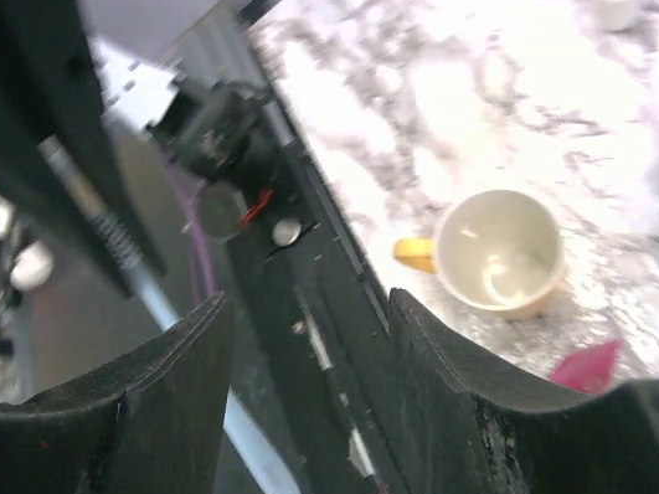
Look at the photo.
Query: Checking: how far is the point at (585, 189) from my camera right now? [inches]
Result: About 15.2 in.
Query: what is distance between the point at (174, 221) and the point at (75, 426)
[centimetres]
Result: Just about 56.7 cm.
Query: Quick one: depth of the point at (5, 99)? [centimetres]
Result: Roughly 14.1 cm from the viewpoint.
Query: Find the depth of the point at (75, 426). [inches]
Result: I'd estimate 2.2 in.
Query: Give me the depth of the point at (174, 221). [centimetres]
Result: Around 59.7 cm.
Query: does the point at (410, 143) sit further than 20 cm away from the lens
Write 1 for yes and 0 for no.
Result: 1
